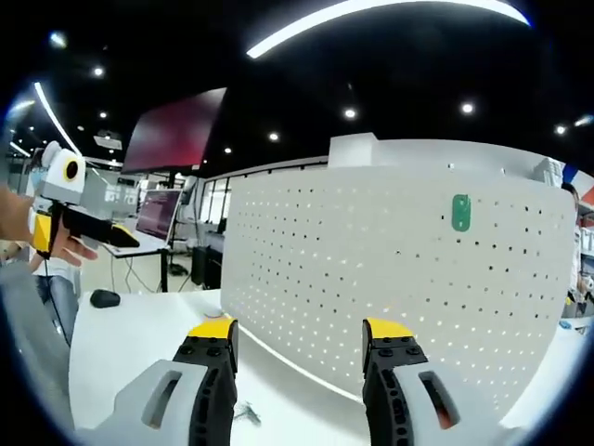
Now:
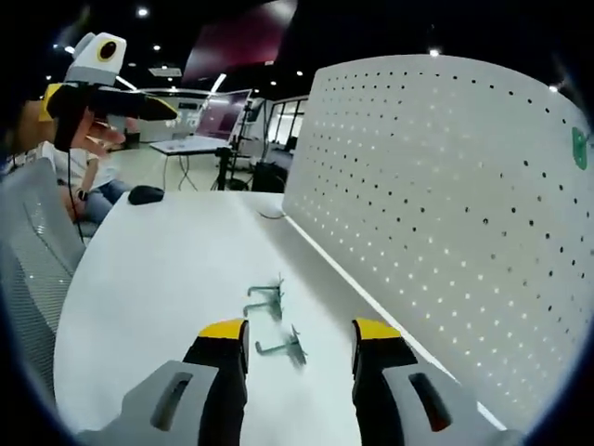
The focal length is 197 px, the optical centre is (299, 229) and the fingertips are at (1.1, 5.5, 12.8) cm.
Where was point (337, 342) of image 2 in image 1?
[290, 412]
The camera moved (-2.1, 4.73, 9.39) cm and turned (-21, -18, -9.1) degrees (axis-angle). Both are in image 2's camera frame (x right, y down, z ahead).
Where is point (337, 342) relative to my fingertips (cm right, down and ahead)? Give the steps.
Match in image 1: (290, 412)
Lens distortion: too large to triangulate
Estimated depth ~ 19.1 cm
Right of the camera ~ 4.2 cm
Down from the camera ~ 12.5 cm
Offset = (right, down, depth) - fingertips = (4.2, 12.5, 19.1) - (1.1, 5.5, 12.8) = (3.1, 7.0, 6.3) cm
Between the fingers? no
